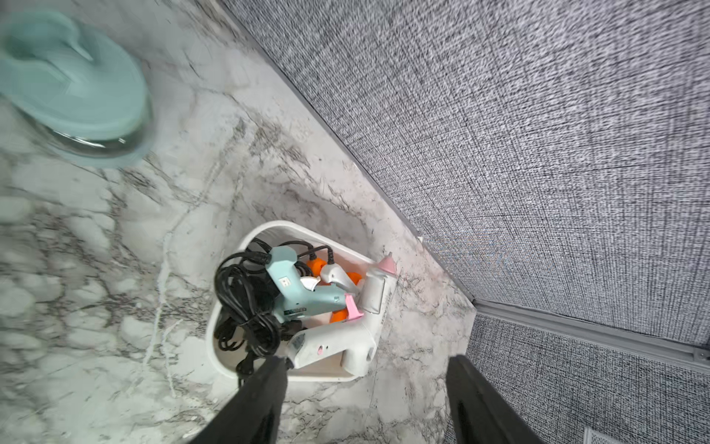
What's the remaining forward stroke to the pale teal lid at (72, 79), in cm?
Answer:
About 10.7cm, forward only.
What two moves in the plane at right angles to the fingers would put the TCP in line with the pale teal lid at (72, 79), in cm?
Answer:
About 17.3cm left and 9.4cm up.
How far should I advance the hand so its fingertips are level with the glue gun at (351, 336), in cm?
Answer:
Roughly 16.0cm.
